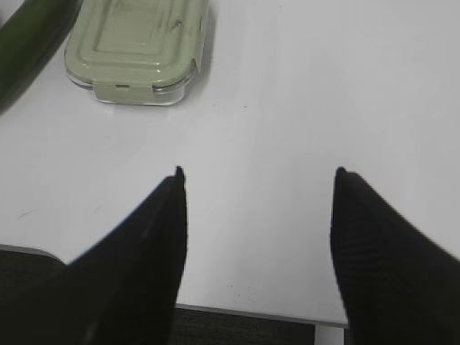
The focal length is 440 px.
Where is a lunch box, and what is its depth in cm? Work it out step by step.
Pixel: (137, 29)
Opposite edges: (74, 27), (205, 40)
Size in pixels = sqrt((205 - 74)^2 + (40 - 27)^2) = 132 px
Actual size ≈ 10.6 cm
Depth = focal length * actual size / size in pixels = 440 * 10.6 / 132 = 35.3 cm
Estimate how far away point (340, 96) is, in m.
0.41
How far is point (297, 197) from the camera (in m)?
0.35
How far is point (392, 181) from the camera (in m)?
0.36
